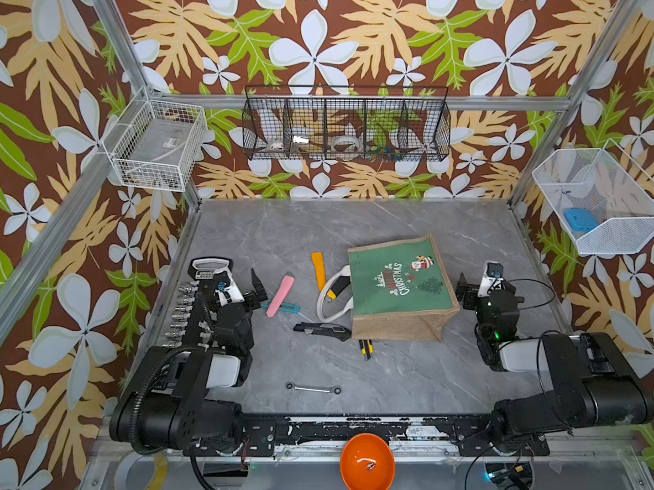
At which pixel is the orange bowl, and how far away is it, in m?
(367, 463), 0.716 m
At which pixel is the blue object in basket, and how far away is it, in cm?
(580, 219), 81.5 cm
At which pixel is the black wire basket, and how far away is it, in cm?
(304, 123), 101.2 cm
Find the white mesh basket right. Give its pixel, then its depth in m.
(607, 203), 0.828 m
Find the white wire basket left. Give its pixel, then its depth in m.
(154, 145), 0.865 m
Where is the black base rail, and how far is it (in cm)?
(463, 436), 75.3 cm
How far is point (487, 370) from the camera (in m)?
0.861
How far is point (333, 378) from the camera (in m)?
0.840
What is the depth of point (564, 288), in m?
1.001
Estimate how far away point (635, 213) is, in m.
0.748
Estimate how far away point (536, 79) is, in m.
0.916
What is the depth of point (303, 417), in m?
0.793
